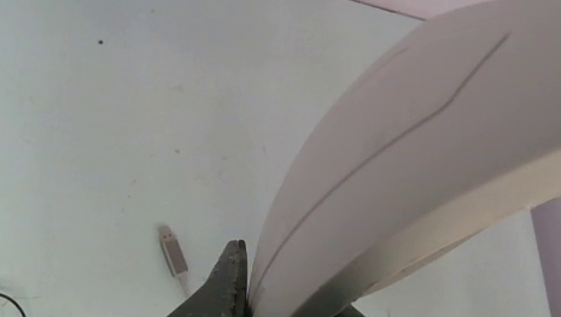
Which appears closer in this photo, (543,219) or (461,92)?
(461,92)

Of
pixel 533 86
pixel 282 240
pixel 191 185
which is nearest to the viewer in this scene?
pixel 533 86

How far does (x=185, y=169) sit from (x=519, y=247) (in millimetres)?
537

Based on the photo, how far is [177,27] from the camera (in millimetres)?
592

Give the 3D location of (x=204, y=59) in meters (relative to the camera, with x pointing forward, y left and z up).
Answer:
(0.596, 0.086, 0.111)

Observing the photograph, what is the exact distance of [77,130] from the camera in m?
0.500

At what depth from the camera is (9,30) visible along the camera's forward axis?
1.628 ft

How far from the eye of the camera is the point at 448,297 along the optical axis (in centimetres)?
67.7

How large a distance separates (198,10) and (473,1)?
0.428 metres

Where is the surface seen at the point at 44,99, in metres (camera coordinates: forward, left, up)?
(0.492, 0.223, 0.055)

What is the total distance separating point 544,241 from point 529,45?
872 mm

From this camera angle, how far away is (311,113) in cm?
65.1

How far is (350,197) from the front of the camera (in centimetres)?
7.5

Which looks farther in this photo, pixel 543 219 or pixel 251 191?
pixel 543 219

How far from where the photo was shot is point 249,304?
0.096 metres

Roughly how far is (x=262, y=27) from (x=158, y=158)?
0.227 meters

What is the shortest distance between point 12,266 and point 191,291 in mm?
162

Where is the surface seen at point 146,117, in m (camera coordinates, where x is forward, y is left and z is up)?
(0.539, 0.138, 0.042)

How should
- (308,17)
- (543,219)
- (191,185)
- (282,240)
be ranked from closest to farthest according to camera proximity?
(282,240) < (191,185) < (308,17) < (543,219)

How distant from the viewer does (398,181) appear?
69 mm

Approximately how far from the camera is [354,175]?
7.7 cm

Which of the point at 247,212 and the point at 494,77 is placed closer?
the point at 494,77
